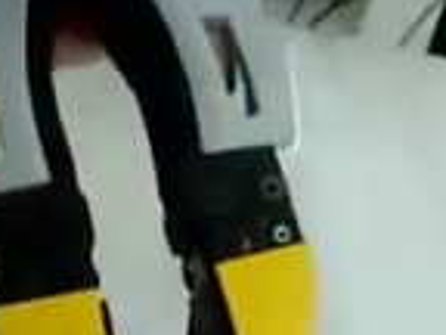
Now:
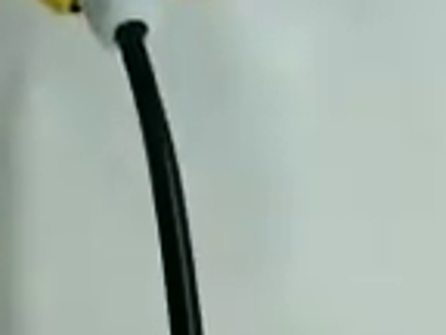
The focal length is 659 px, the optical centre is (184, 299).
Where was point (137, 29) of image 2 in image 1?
moved
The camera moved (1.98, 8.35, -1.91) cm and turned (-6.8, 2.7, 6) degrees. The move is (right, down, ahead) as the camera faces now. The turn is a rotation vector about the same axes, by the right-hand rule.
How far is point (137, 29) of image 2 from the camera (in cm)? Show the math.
Same point in image 1: it moved, so can't triangulate
Depth ≈ 15.5 cm
